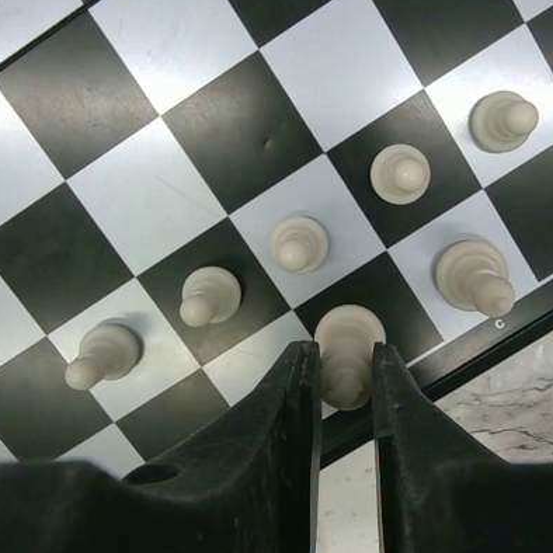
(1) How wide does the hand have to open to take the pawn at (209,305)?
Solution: 16 millimeters
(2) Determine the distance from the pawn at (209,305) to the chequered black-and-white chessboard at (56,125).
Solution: 62 millimeters
